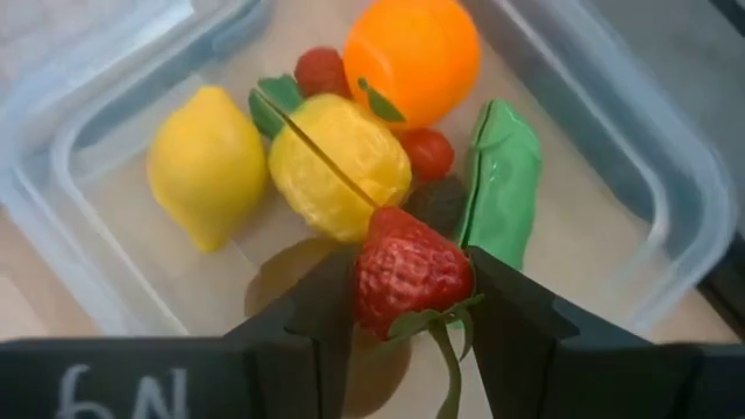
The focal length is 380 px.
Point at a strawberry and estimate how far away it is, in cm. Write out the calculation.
Position in the image: (414, 277)
Edges: (358, 286), (450, 241)
Apparent span = sqrt((450 - 358)^2 + (286 - 241)^2) = 102 px
True span: about 2.6 cm
Distance from the camera = focal length * true span / apparent span = 380 * 2.6 / 102 = 9.7 cm
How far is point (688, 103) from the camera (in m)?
0.203
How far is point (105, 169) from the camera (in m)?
0.167
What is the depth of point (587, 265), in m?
0.184
